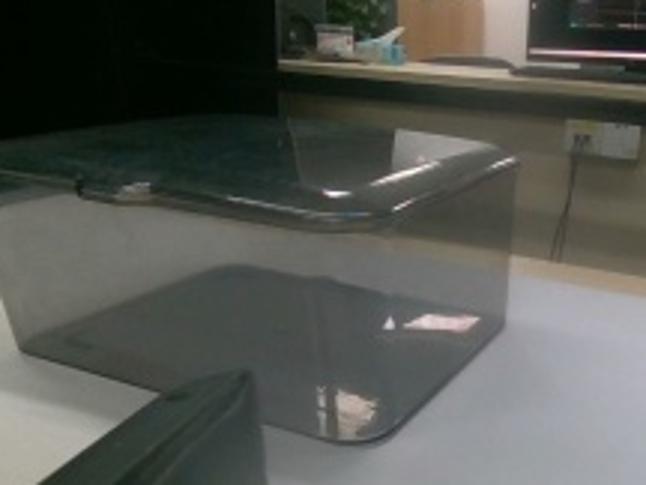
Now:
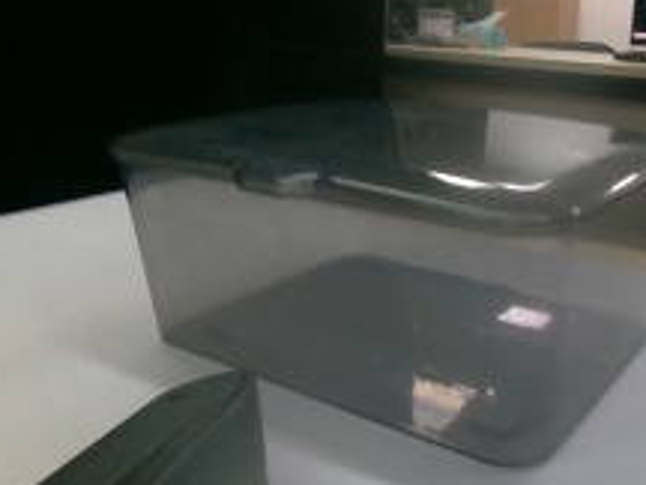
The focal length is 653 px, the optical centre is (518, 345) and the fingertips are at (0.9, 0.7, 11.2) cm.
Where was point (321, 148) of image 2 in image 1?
[164, 158]
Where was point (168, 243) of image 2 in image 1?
[18, 255]
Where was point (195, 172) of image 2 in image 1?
[38, 183]
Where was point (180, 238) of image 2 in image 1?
[30, 249]
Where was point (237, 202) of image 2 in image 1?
[82, 211]
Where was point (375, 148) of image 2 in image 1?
[217, 158]
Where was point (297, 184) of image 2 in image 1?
[135, 191]
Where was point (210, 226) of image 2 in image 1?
[58, 235]
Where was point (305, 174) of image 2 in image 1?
[143, 182]
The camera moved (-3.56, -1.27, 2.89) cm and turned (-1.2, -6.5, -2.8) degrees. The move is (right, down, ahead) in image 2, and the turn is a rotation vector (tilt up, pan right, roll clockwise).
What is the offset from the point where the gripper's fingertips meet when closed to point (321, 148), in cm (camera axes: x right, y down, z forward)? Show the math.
Same point in image 1: (164, 158)
Lens distortion: small
Corrected for the turn = (164, 158) rotated by (1.2, 6.5, 2.8) degrees = (262, 139)
Shift in x = 262 - 321 = -59 px
Pixels from centre = 262 - 518 = -256 px
Depth = (focal length × move right - pixels from centre × move ahead) / shift = (653 × (-3.56) - (-256) × 2.89) / (-59) = (-2324.68 - (-739.84)) / (-59) = -1584.84 / (-59) = 26.9 cm
Right of the camera ≈ -8.2 cm
Down from the camera ≈ -8.2 cm
Offset = (right, down, depth) - fingertips = (-8.2, -8.2, 26.9) - (0.9, 0.7, 11.2) = (-9.1, -8.9, 15.7) cm
Would the fingertips close on that exact spot? no
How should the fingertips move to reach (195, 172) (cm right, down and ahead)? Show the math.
Same point in image 1: (38, 183)
Lens distortion: small
Corrected for the turn = (38, 183) rotated by (1.2, 6.5, 2.8) degrees = (149, 160)
Shift in x = 149 - 195 = -46 px
Pixels from centre = 149 - 518 = -369 px
Depth = (focal length × move right - pixels from centre × move ahead) / shift = (653 × (-3.56) - (-369) × 2.89) / (-46) = (-2324.68 - (-1066.41)) / (-46) = -1258.27 / (-46) = 27.4 cm
Right of the camera ≈ -13.7 cm
Down from the camera ≈ -7.4 cm
Offset = (right, down, depth) - fingertips = (-13.7, -7.4, 27.4) - (0.9, 0.7, 11.2) = (-14.6, -8.1, 16.2) cm
Would the fingertips close on that exact spot? no
